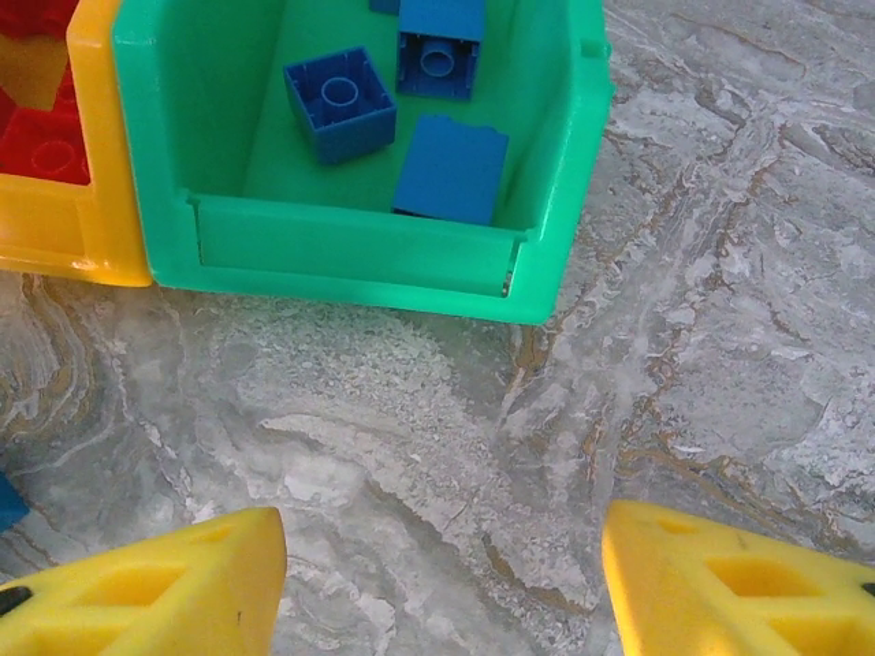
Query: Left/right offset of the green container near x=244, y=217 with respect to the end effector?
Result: left: 5.5 cm
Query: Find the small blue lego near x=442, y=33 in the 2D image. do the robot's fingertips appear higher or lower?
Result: lower
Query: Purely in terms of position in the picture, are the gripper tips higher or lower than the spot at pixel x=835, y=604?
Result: higher
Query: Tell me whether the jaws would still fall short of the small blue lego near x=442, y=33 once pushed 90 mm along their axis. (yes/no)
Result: yes
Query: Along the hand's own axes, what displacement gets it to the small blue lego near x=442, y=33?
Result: right: 0.1 cm / up: 8.7 cm / forward: 15.1 cm
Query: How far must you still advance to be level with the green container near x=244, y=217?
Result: approximately 7.8 cm
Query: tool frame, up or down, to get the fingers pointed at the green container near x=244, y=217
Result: up
